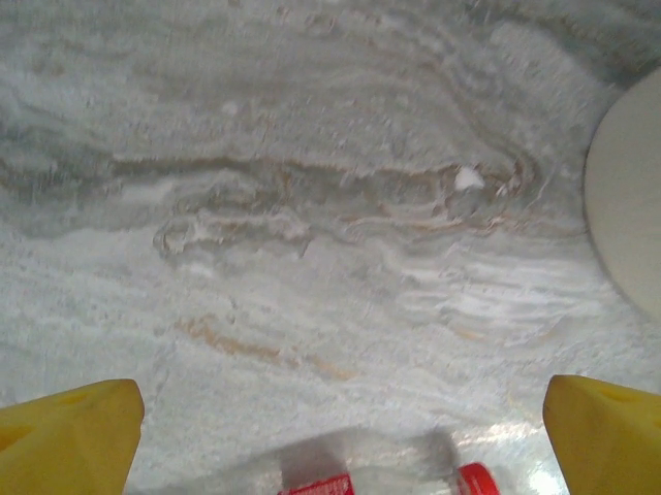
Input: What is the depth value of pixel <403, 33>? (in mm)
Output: 305 millimetres.
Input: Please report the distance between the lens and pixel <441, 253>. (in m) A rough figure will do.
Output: 0.29 metres.
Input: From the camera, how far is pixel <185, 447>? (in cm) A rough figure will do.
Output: 26 centimetres.
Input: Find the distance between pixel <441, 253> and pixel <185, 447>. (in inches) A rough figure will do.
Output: 8 inches.
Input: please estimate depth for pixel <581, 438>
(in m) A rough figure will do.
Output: 0.08 metres.
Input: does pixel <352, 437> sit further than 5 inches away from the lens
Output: Yes.
